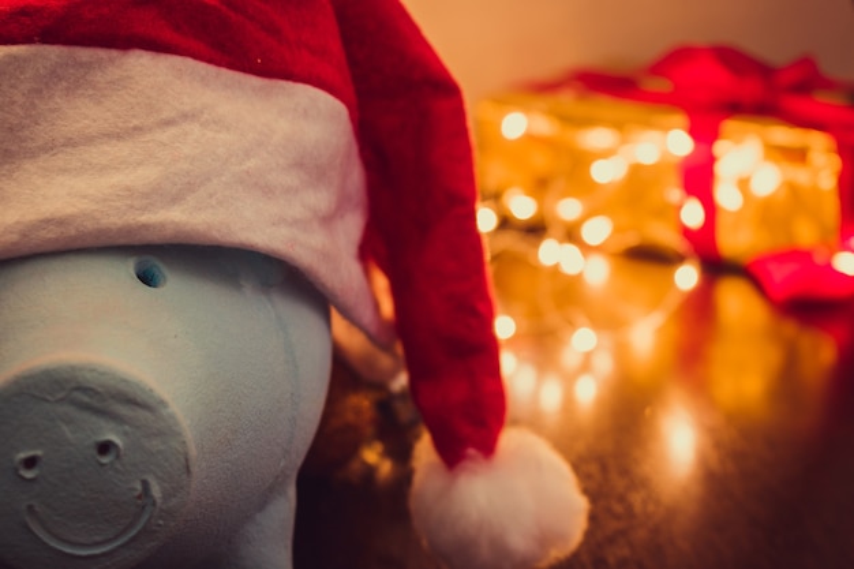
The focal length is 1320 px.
- the smiling mouth on piggy bank located at x=98, y=545 z-depth: 26.7 cm.
